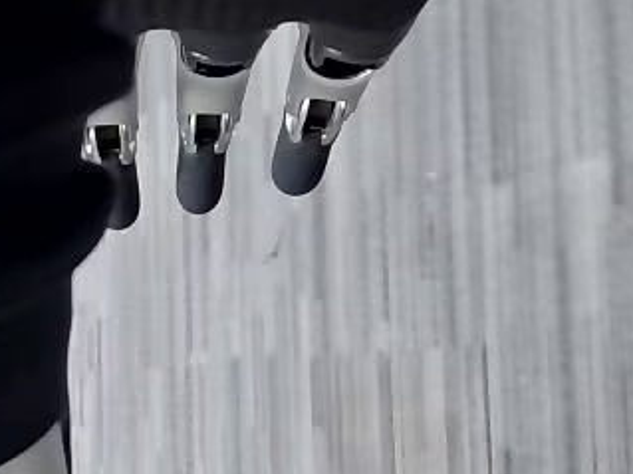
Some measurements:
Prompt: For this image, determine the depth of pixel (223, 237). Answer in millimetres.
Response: 1298

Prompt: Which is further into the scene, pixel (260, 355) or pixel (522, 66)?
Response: pixel (260, 355)

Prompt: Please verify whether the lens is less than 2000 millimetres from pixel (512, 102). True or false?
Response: True.

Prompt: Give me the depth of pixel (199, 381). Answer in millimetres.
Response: 1324

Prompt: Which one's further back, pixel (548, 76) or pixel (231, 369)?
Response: pixel (231, 369)

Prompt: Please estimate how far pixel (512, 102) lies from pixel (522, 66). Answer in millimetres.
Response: 42

